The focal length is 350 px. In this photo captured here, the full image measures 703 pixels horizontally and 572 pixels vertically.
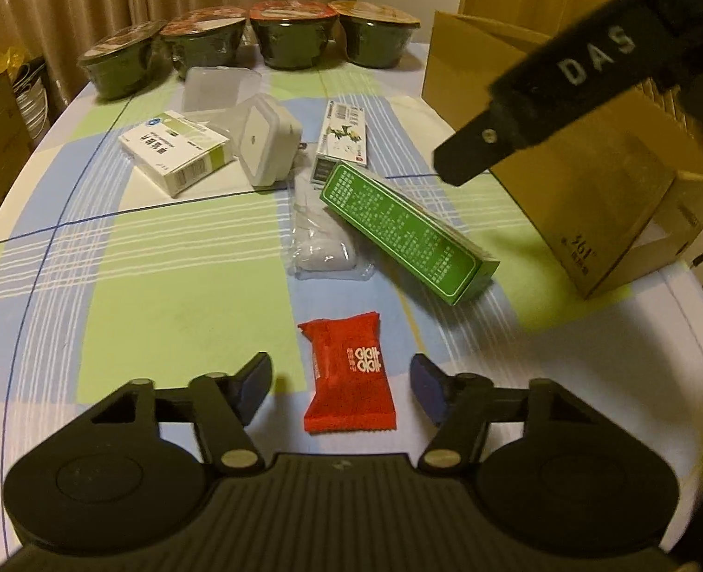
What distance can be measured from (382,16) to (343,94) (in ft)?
0.56

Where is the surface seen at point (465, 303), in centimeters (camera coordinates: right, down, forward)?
(7.6, 1.2, 22.4)

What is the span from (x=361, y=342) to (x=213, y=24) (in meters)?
0.47

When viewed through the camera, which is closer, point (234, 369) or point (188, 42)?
point (234, 369)

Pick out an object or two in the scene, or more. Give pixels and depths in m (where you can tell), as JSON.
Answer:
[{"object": "red candy packet", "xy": [348, 379], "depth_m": 0.172}, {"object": "white-and-green medicine box", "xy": [177, 149], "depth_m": 0.267}, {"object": "clear plastic bag", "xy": [323, 245]}, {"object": "clear plastic lid", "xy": [221, 89]}, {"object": "bench", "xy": [163, 305], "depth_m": 0.205}]

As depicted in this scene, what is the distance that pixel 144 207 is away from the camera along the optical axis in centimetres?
25.7

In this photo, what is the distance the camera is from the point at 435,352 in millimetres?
202

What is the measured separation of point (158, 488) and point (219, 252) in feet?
0.68

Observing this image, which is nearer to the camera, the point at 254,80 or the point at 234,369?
the point at 234,369

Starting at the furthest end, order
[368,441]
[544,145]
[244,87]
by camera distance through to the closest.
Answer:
1. [244,87]
2. [544,145]
3. [368,441]

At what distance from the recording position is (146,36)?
1.117ft

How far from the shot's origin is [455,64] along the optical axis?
31.7cm

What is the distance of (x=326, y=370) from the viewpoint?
0.17 m

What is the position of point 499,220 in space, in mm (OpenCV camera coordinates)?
(130, -57, 280)

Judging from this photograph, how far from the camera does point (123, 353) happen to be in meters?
0.18

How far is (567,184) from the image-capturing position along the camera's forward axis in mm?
225

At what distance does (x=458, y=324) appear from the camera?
0.704 ft

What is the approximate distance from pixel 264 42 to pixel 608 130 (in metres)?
0.46
